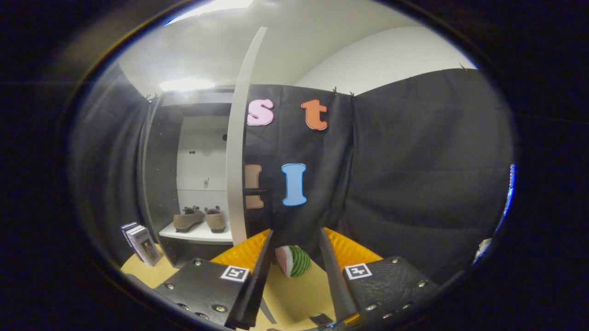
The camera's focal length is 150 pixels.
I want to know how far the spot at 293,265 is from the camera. 0.618m
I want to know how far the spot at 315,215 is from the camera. 1.027m
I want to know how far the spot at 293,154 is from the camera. 1.017m
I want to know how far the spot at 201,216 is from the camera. 0.576m
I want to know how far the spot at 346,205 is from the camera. 1.070m
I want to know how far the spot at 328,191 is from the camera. 1.035m
